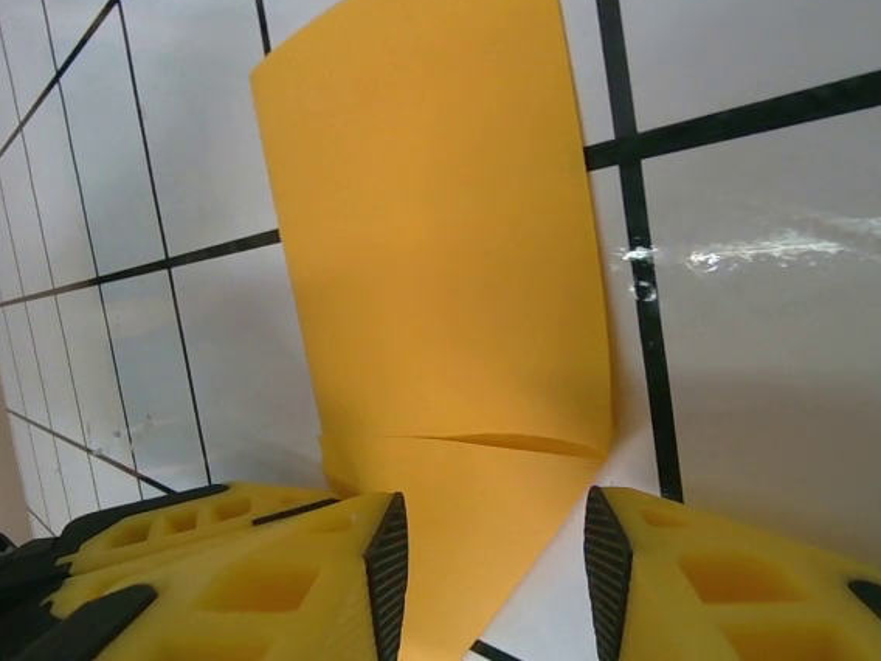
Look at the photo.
Measure how far the thin orange-yellow paper at pixel [416, 110] is from the gripper's fingertips.
Options: 13.4 centimetres | 7.9 centimetres
-> 7.9 centimetres
